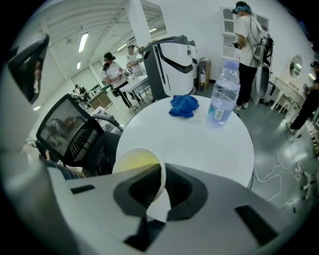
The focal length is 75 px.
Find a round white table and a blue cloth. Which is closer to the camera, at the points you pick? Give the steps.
Round white table: pixel (199, 144), depth ≈ 19.8 cm
Blue cloth: pixel (183, 105), depth ≈ 26.2 cm
Comparison: 19.8 < 26.2
Closer to the camera: round white table
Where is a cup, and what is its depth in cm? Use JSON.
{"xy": [135, 164], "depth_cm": 11.9}
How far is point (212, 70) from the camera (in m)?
1.377
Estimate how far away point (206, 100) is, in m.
0.310
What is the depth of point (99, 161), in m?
0.390
